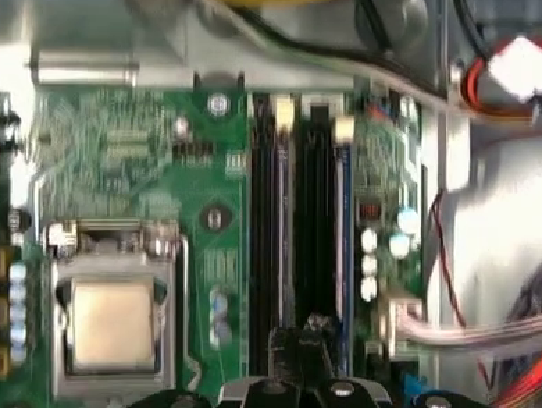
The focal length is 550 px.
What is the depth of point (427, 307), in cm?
22.1
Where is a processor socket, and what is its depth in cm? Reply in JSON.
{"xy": [113, 314], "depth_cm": 20.2}
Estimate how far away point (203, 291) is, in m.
0.210
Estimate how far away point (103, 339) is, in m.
0.202
